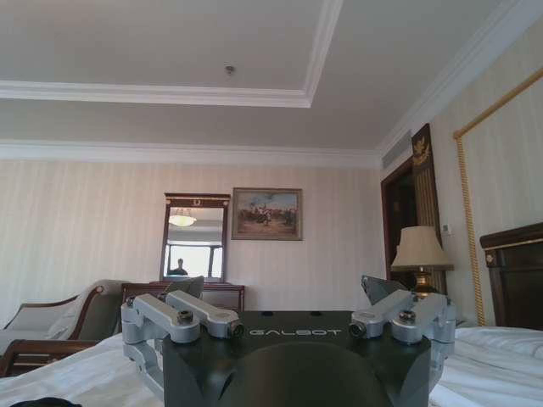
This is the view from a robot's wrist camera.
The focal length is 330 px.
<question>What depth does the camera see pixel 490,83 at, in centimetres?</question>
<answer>The depth is 208.1 centimetres.</answer>
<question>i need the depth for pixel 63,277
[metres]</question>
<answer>About 3.529 metres from the camera.</answer>
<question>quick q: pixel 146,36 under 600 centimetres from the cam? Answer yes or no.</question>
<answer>yes</answer>
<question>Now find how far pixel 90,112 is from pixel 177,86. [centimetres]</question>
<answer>Just about 95.1 centimetres.</answer>
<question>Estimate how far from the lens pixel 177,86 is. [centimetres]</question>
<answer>296.4 centimetres from the camera.</answer>
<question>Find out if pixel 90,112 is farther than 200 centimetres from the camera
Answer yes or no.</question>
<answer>yes</answer>
